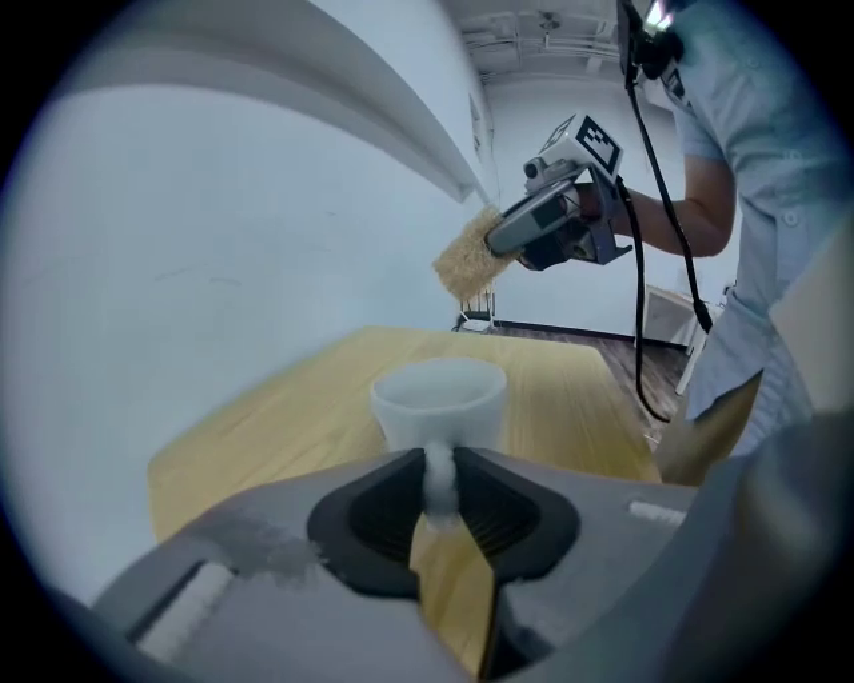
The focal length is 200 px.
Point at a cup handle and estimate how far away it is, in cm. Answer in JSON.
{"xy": [441, 468], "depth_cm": 9.8}
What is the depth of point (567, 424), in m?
0.196
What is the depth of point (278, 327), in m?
0.370
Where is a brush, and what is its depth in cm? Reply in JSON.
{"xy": [467, 267], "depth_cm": 17.7}
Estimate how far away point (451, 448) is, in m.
0.110
